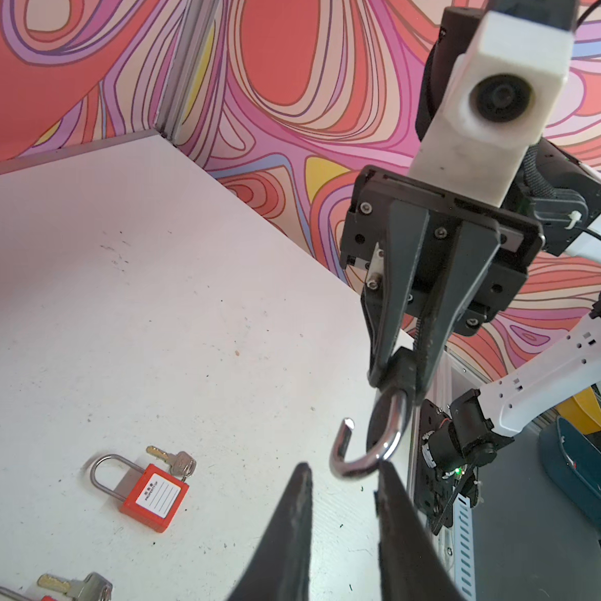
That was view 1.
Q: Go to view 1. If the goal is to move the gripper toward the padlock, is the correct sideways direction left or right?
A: left
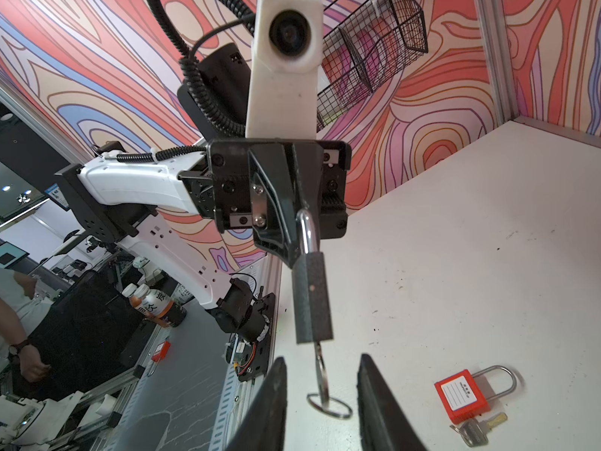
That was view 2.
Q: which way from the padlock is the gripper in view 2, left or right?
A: left
